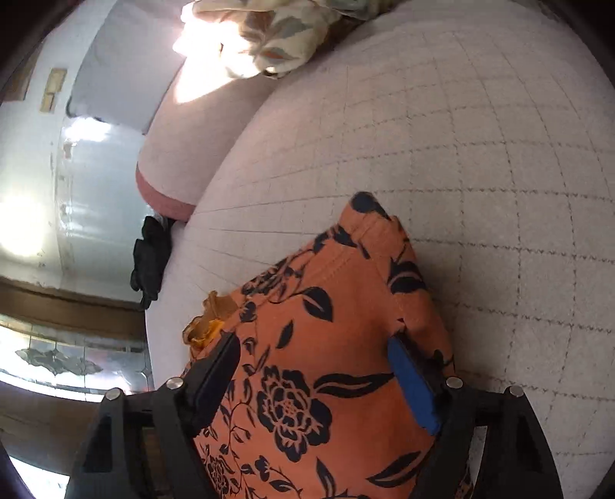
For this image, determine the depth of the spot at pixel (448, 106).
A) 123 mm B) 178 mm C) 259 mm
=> A) 123 mm
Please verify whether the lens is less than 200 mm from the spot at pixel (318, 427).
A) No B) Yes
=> B) Yes
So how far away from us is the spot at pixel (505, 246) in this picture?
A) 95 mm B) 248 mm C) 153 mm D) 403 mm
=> A) 95 mm
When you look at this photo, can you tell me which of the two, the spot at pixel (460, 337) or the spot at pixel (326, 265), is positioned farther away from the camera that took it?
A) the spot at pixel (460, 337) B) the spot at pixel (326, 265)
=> B) the spot at pixel (326, 265)
